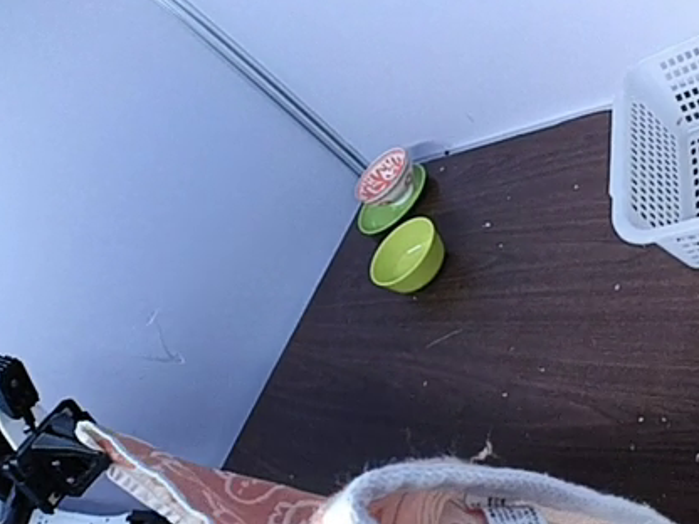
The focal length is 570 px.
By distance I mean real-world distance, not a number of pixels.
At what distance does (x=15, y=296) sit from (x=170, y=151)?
14.12 inches

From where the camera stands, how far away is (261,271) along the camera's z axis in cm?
102.3

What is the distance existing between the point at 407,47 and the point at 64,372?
72.9cm

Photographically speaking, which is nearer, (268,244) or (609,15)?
(609,15)

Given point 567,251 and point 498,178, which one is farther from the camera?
point 498,178

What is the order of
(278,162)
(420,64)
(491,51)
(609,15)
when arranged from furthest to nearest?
(278,162) > (420,64) > (491,51) > (609,15)

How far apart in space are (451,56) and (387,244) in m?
0.296

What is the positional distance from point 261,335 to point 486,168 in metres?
0.486

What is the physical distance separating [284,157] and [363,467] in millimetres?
635

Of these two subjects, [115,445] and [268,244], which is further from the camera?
[268,244]

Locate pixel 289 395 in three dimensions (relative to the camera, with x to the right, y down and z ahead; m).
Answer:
(-0.092, 0.206, 0.861)

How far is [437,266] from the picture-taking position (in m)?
0.755

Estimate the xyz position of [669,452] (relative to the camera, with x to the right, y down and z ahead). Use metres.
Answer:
(0.257, 0.154, 0.392)

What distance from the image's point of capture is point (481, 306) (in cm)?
66.9

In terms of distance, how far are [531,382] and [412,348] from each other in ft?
0.663

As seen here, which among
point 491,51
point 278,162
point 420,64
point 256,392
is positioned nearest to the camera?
point 491,51

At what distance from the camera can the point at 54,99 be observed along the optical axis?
822 mm

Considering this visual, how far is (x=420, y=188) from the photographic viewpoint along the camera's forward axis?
0.916m

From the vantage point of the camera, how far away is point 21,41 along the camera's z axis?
31.04 inches

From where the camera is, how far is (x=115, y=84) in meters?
0.887

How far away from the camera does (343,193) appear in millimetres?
1143

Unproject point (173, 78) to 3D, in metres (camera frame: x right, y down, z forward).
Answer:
(-0.315, -0.329, 0.953)

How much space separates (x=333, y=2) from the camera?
81.2 cm
